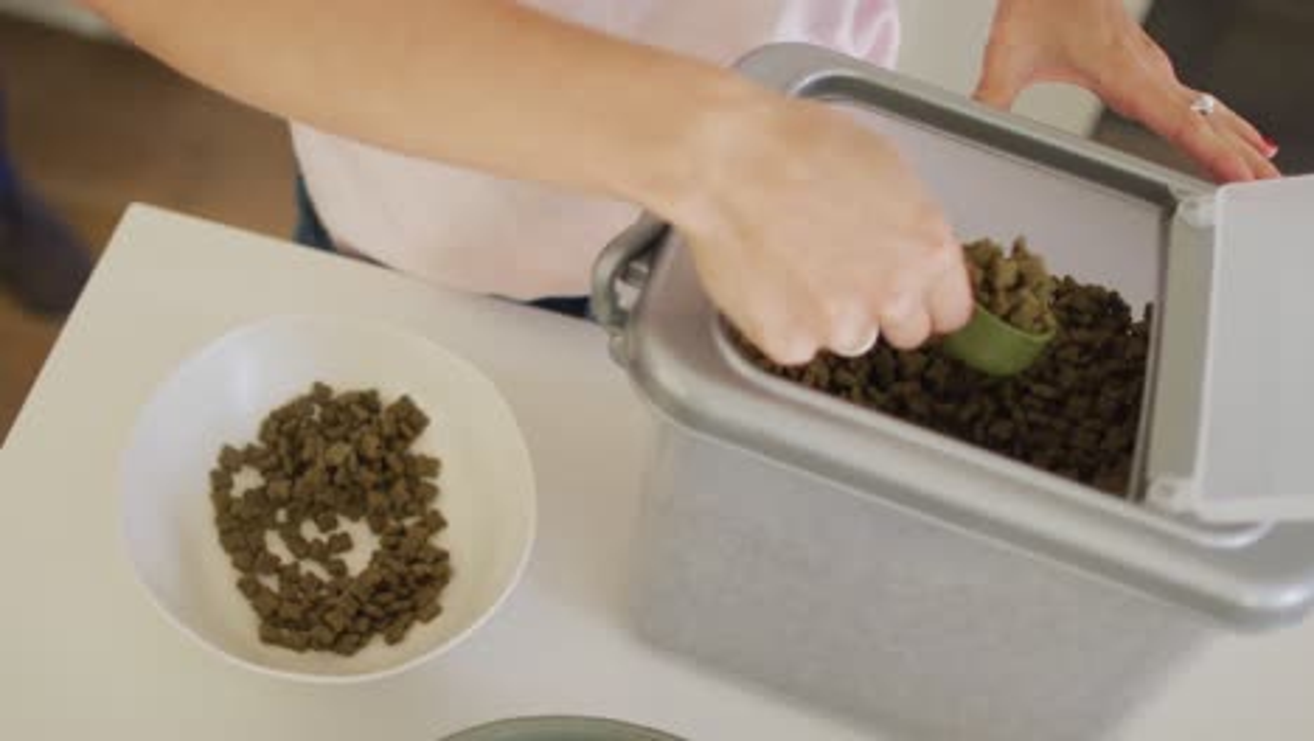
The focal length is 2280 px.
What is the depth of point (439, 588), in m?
1.032
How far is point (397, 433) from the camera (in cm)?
108.1
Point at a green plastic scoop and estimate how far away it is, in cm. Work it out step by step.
Location: (995, 346)
Edge pixels: (941, 341), (1043, 349)
Apparent size = sqrt((1043 - 941)**2 + (349 - 341)**2) = 102 px
Real size ~ 4.0 cm
Distance from the camera = focal length * real size / apparent size = 2280 * 4.0 / 102 = 89.4 cm
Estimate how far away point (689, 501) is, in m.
0.917
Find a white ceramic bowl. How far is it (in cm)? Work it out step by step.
Location: (237, 416)
Edge pixels: (122, 481), (532, 481)
Apparent size = 532 - 122 = 410 px
Real size ~ 19.0 cm
Distance from the camera = focal length * real size / apparent size = 2280 * 19.0 / 410 = 105.7 cm
